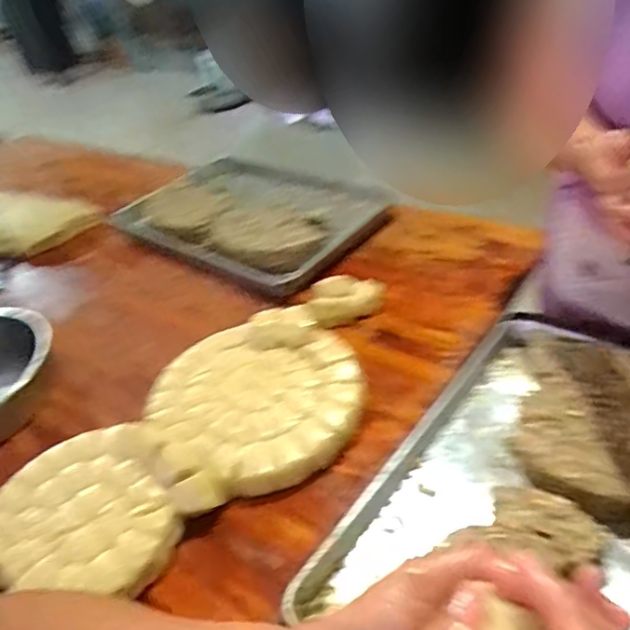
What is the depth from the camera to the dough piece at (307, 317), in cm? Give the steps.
Edge pixels: (249, 342), (382, 283)
Actual span across the view ≈ 25.5 cm
Span in pixels = √((382 − 249)² + (342 − 283)²) = 145 px
Focal length ≈ 580 px
Depth = focal length × actual span ÷ span in pixels = 580 × 25.5 ÷ 145 = 102.0 cm
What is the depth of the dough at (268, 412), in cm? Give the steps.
Edge pixels: (162, 453), (366, 381)
Actual span across the view ≈ 32.9 cm
Span in pixels = √((366 − 162)² + (453 − 381)²) = 216 px
Depth = focal length × actual span ÷ span in pixels = 580 × 32.9 ÷ 216 = 88.3 cm
